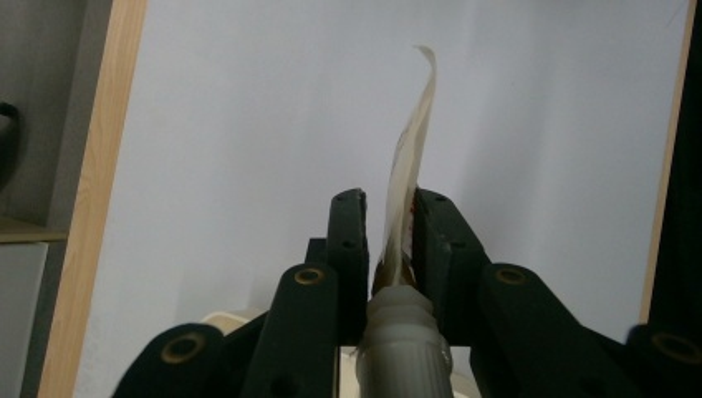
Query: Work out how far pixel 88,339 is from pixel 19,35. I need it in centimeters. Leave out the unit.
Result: 167.0
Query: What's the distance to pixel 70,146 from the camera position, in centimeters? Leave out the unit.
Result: 131.4
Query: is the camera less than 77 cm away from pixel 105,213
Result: yep
